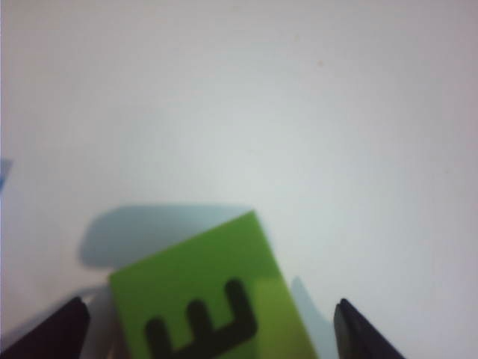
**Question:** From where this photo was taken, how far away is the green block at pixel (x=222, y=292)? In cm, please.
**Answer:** 10.6 cm.

